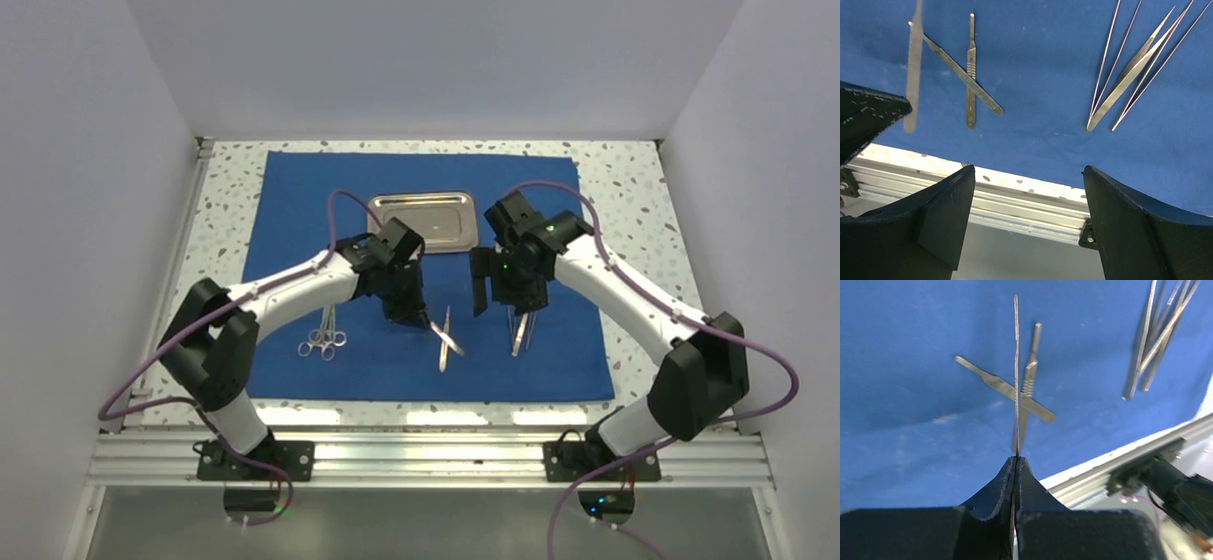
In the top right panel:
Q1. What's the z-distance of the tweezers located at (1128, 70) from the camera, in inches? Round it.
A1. 8 inches, roughly.

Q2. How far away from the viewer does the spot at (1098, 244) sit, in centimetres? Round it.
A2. The camera is 12 centimetres from the spot at (1098, 244).

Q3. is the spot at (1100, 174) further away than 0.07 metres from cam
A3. yep

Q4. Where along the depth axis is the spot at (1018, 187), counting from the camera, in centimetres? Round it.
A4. Roughly 35 centimetres.

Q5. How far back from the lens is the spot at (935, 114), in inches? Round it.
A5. Maybe 11 inches.

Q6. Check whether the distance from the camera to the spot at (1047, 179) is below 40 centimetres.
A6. yep

